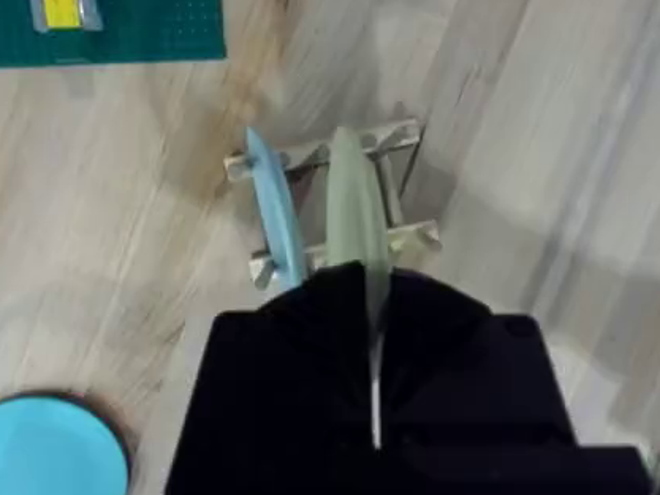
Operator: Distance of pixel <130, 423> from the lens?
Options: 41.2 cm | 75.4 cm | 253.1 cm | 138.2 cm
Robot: 41.2 cm
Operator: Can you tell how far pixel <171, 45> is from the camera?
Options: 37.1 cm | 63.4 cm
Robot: 37.1 cm
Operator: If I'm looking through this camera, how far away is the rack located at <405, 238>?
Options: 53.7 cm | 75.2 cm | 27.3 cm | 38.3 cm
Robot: 38.3 cm
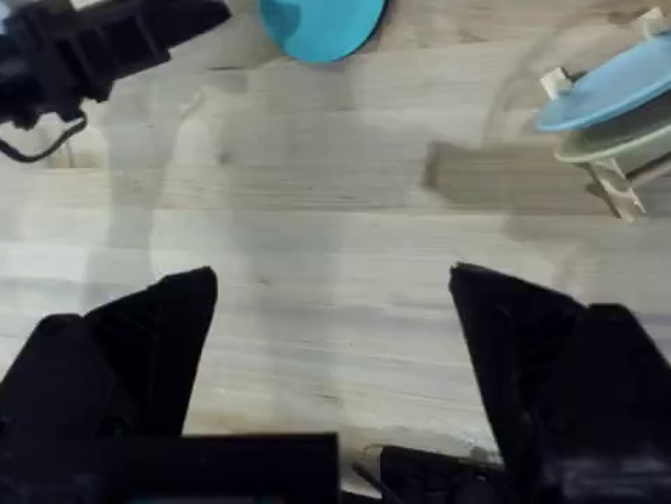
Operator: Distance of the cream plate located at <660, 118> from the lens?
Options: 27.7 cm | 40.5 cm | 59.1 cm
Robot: 27.7 cm
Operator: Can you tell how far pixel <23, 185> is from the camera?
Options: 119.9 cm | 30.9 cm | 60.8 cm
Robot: 60.8 cm
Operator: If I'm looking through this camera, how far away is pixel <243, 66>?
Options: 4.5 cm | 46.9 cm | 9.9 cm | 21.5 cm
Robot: 46.9 cm
